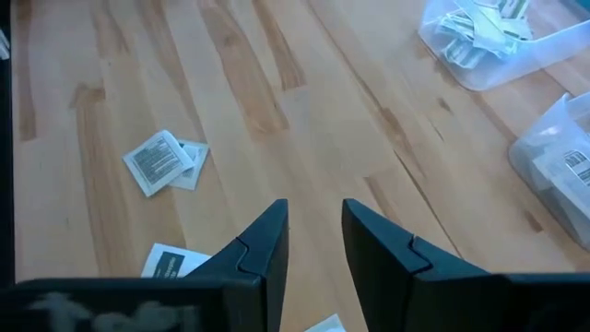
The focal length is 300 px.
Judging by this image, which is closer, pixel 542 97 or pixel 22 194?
pixel 22 194

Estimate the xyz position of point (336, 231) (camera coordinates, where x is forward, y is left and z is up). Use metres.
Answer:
(0.274, -0.040, -0.062)

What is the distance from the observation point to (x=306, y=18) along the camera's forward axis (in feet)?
1.293

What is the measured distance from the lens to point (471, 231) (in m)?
0.275

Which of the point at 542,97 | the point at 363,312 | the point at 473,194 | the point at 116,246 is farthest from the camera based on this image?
the point at 542,97

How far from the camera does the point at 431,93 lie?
0.343 meters

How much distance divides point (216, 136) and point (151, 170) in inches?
2.80

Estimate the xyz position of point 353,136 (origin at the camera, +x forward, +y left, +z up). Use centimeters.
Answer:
(31.7, -6.3, 2.8)

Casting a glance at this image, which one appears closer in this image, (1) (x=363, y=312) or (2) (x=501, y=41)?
(1) (x=363, y=312)

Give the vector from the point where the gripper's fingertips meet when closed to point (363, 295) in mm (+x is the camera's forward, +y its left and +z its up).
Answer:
(-23, -10, -19)

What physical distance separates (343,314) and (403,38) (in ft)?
1.081

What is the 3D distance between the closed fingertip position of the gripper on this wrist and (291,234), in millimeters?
169

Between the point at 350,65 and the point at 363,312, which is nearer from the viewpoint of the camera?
the point at 363,312

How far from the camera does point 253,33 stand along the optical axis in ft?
1.251

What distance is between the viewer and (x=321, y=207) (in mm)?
283

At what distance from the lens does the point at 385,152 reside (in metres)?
0.309

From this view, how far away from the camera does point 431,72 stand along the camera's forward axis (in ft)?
1.171

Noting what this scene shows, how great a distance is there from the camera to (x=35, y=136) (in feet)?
1.022

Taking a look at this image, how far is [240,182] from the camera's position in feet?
0.961

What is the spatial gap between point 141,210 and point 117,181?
0.042 meters

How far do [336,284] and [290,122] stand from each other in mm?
167

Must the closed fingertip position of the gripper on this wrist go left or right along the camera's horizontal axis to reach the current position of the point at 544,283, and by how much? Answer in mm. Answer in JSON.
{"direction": "right", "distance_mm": 19}

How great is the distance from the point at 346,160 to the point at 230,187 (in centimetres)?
11.8

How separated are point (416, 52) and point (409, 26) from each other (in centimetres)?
4.5

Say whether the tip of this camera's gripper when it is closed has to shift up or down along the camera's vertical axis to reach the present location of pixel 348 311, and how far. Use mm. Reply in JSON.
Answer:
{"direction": "down", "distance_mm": 103}

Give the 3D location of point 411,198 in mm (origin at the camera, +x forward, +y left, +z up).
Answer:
(288, -113, -34)

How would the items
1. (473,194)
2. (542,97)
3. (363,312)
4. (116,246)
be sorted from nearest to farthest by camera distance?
(363,312) → (116,246) → (473,194) → (542,97)
